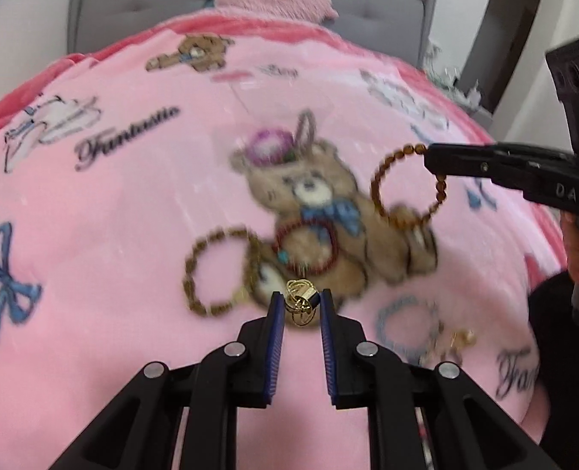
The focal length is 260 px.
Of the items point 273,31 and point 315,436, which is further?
point 273,31

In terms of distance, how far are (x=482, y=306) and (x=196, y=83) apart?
20.62 inches

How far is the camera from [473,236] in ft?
0.86

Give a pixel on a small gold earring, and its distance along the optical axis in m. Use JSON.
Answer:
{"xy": [300, 297], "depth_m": 0.117}

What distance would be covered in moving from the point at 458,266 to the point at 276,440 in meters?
0.23

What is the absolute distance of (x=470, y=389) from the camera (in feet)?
0.17

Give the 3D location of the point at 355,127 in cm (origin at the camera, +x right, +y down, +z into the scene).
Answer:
(9.7, -16.2, 36.2)

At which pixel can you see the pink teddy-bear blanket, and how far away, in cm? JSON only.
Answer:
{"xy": [94, 228], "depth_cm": 19.4}

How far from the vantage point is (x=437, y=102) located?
22.83 inches

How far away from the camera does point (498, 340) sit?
7.07 inches

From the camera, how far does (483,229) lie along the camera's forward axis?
27.4cm

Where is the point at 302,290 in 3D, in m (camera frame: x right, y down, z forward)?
(0.006, 0.026, 0.121)

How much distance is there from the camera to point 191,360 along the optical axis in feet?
0.48

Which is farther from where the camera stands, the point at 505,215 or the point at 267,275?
the point at 505,215

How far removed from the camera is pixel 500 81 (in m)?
2.45

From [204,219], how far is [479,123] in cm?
141.9

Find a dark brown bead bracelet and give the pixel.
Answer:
(218, 275)

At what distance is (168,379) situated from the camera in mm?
64

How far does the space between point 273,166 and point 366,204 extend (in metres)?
0.11

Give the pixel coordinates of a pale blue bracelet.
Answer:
(407,326)

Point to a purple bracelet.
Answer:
(267, 147)

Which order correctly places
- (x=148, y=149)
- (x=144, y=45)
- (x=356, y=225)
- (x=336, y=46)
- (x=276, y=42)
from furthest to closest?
(x=336, y=46)
(x=276, y=42)
(x=144, y=45)
(x=148, y=149)
(x=356, y=225)

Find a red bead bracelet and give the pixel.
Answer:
(306, 247)
